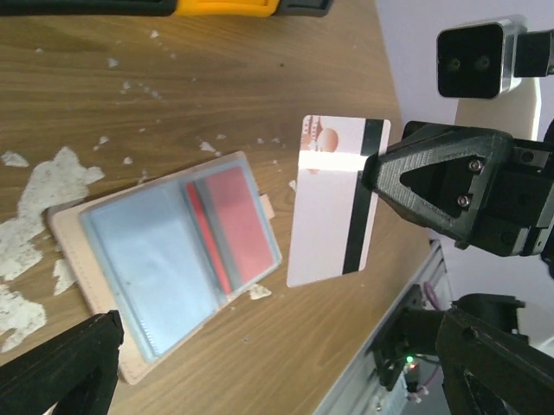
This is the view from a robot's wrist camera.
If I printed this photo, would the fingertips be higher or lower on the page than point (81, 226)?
In the photo, the fingertips appear lower than point (81, 226).
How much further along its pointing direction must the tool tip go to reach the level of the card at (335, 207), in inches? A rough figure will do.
The card at (335, 207) is 3 in ahead.
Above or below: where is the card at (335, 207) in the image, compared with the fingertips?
In the image, the card at (335, 207) is above the fingertips.
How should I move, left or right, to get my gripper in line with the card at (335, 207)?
I'd say right.
